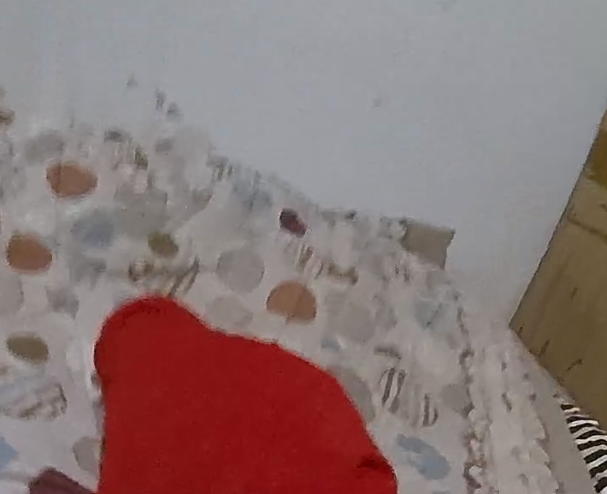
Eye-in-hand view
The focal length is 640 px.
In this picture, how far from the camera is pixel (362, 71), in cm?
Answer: 157.6 centimetres from the camera.
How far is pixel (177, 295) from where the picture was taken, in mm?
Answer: It's roughly 660 millimetres from the lens.
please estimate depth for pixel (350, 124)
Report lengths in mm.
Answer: The depth is 1605 millimetres.
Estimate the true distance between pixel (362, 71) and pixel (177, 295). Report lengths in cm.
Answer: That's roughly 108.4 centimetres.
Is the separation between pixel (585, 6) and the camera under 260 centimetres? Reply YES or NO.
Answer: YES
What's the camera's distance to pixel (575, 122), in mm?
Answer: Approximately 1645 millimetres.
